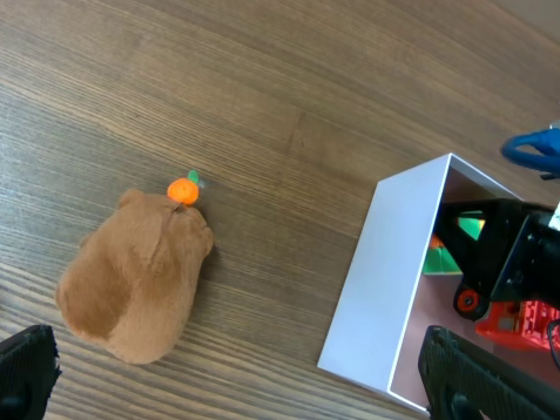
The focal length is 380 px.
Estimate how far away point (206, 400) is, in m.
0.29
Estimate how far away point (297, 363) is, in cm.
32.4
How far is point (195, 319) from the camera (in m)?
0.30
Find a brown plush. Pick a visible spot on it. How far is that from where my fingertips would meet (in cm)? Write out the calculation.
Where the fingertips would meet: pixel (236, 344), depth ≈ 9.5 cm
Brown plush: pixel (126, 290), depth ≈ 21.8 cm
Forward = object depth - fingertip depth = 21.8 - 9.5 = 12.3 cm
Right of the fingertips ≈ -6.5 cm
Down from the fingertips ≈ 1.2 cm
Straight-line distance = sqrt(forward^2 + right^2 + down^2) = sqrt(12.3^2 + (-6.5)^2 + 1.2^2) = 14.0 cm
